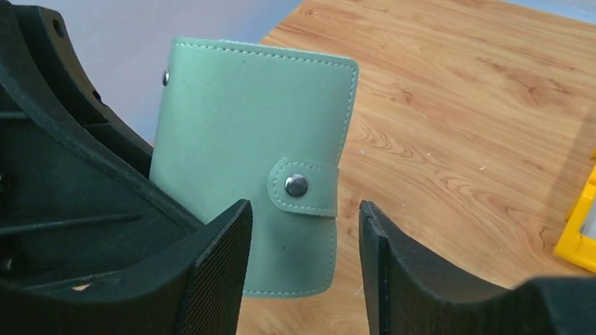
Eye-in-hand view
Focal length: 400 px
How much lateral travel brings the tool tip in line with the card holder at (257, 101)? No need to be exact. Left by 2cm
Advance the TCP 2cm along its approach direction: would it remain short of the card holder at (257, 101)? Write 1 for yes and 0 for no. 1
